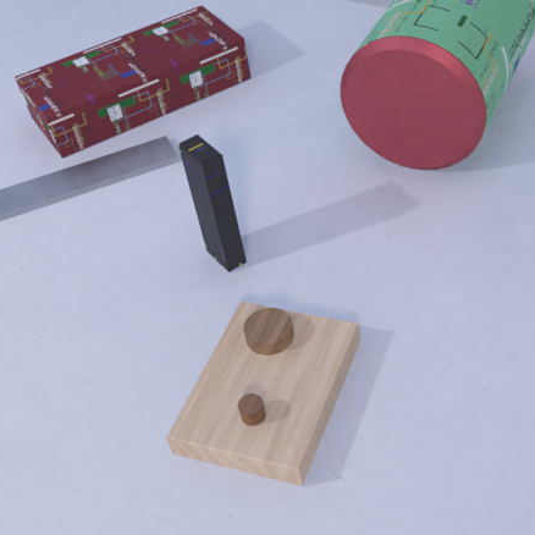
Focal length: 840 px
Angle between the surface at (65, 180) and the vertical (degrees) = 90
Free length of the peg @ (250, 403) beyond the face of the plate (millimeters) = 8
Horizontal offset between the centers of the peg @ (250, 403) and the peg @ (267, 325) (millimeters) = 40
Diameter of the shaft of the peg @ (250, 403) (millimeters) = 10
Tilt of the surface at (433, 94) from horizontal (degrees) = 90
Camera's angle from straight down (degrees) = 47
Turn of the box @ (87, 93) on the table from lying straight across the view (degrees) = 30
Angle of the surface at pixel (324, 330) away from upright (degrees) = 90
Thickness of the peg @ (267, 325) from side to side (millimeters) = 20
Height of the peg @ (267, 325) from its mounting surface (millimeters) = 7
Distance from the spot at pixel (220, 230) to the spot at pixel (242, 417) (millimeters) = 95
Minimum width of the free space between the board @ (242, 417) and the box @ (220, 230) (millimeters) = 30
